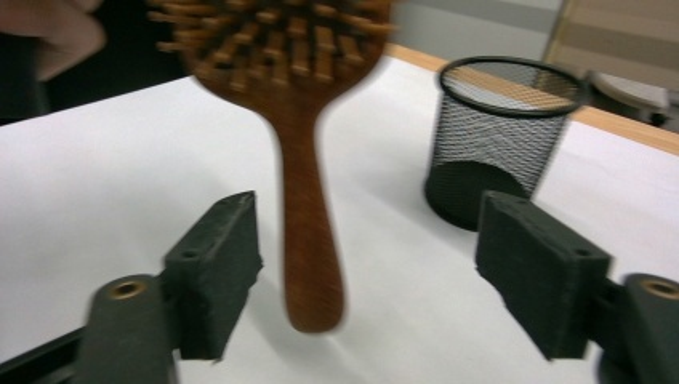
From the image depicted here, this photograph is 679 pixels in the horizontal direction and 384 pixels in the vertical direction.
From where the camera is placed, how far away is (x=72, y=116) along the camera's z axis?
39.3 cm

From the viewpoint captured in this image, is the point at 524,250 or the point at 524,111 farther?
the point at 524,111

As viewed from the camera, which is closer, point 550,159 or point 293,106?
point 293,106

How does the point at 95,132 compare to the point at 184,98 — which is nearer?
the point at 95,132

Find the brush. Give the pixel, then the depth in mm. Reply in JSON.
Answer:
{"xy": [300, 175], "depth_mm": 145}

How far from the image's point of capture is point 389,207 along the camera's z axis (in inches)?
10.99

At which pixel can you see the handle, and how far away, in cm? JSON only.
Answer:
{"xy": [308, 232], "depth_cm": 14.9}

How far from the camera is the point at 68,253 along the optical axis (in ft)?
0.799

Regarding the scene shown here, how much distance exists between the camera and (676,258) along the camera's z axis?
237 mm

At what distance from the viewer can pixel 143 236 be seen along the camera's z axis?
257mm

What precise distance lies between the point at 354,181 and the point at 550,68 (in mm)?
165

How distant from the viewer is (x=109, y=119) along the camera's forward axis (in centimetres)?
38.8

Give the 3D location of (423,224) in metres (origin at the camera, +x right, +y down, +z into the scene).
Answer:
(0.065, 0.024, 0.264)

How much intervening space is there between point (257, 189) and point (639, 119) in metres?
1.892

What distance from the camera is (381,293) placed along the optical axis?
0.720ft

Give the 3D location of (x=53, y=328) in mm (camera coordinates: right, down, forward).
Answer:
(-166, 80, 201)

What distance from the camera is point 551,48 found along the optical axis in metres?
1.263

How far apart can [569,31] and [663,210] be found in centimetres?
122.3

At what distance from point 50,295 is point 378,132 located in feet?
0.976
